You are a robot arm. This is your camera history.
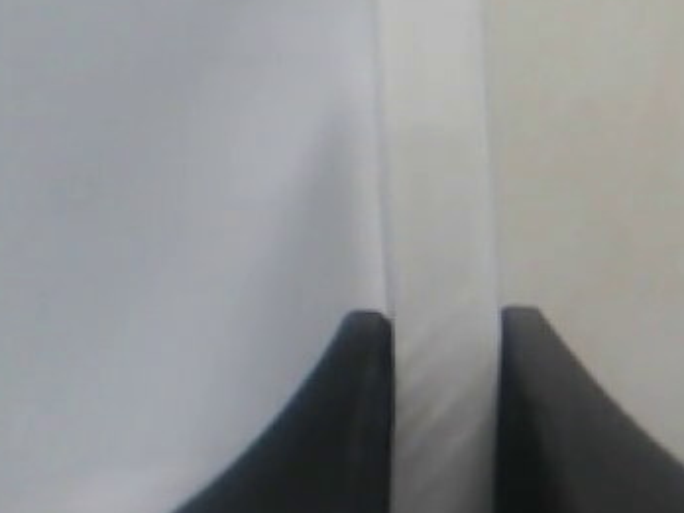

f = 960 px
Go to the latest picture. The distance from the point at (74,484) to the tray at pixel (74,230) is 8.1 cm.
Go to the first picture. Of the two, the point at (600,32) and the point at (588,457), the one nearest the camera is the point at (588,457).
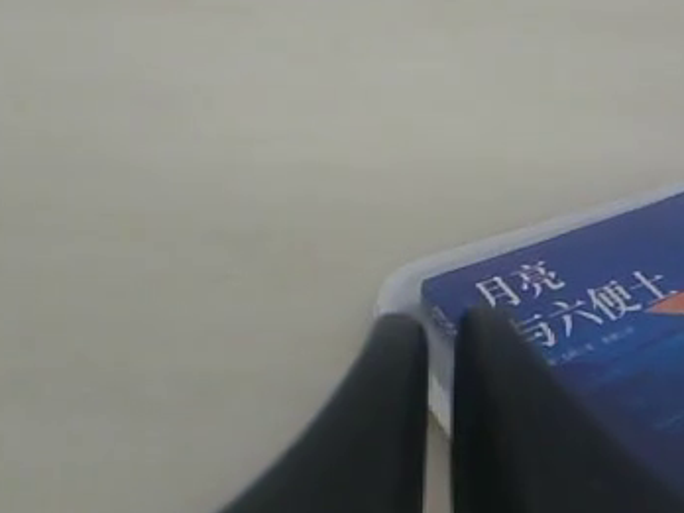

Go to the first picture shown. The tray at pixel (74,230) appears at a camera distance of 32.6 cm.
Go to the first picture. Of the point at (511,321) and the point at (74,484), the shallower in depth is the point at (511,321).
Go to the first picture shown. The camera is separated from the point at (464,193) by 11.0 cm.
